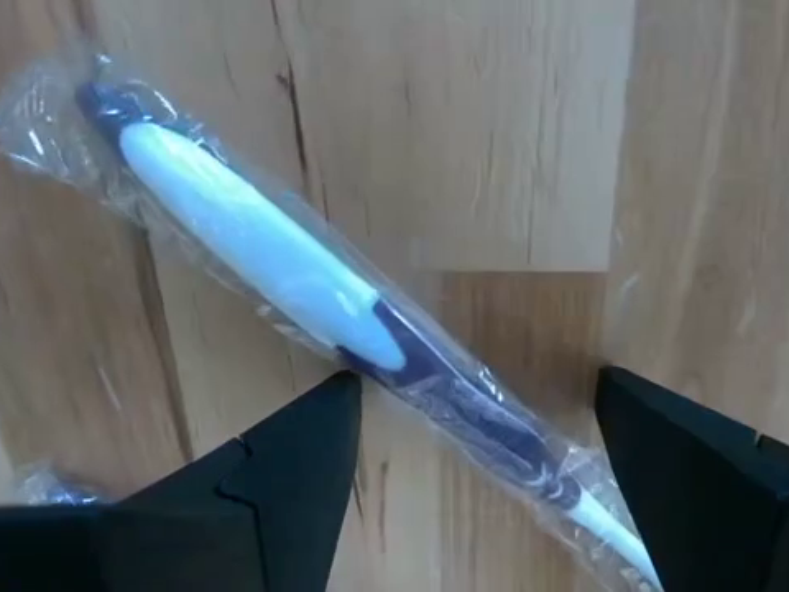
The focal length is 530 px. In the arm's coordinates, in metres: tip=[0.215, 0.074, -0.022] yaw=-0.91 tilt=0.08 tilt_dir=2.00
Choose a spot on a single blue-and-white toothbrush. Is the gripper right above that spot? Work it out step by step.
Single blue-and-white toothbrush: pixel (298, 296)
Going straight down, the gripper lands at: (491, 385)
Gap right in the picture ≈ -0.033 m
Gap up in the picture ≈ 0.024 m
Picture right, in the arm's axes = (cos(yaw), sin(yaw)) = (cos(-0.91), sin(-0.91)) = (0.614, -0.790)
Picture up, in the arm's axes = (-sin(yaw), cos(yaw)) = (0.790, 0.614)
Move = gap right × picture right + gap up × picture up = -0.033 × (0.614, -0.790) + 0.024 × (0.790, 0.614) = (-0.001, 0.041) m
Target = tip + move = (0.215, 0.074) + (-0.001, 0.041) = (0.214, 0.115) m
Distance to move = √((-0.001)² + 0.041²) = 0.041 m
Lined up (within 0.02 m)? 0.041 ≥ 0.02, so no
